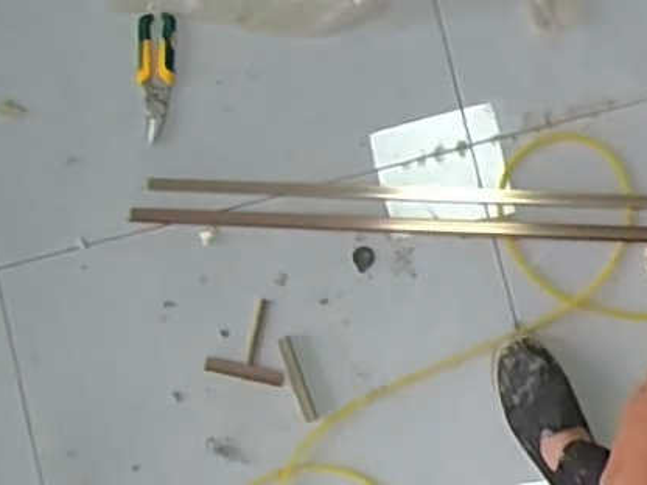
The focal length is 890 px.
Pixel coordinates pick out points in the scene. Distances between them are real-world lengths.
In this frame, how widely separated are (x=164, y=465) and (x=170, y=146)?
1.622 ft

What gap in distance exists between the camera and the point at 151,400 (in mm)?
1352

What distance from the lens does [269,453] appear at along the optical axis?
4.487 feet

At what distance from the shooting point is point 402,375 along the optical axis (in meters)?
1.340

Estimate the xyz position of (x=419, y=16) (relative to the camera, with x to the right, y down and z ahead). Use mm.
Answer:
(142, -336, 1316)

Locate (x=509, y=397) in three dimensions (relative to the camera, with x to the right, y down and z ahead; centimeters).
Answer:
(26.8, 22.3, 127.4)

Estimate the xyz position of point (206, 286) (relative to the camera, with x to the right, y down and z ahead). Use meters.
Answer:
(-0.180, 0.068, 1.362)

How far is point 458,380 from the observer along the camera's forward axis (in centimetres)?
130.6

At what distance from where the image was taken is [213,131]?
1.366 metres

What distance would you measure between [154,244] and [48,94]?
0.933ft

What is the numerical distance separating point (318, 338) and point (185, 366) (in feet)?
0.678

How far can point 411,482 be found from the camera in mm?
1327

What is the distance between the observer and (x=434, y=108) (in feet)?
4.314

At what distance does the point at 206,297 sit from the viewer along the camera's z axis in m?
1.360

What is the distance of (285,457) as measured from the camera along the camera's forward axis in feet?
4.520

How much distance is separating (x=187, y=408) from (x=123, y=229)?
0.292 metres

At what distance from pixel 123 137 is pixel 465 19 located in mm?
552

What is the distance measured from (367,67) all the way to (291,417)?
54.3 cm
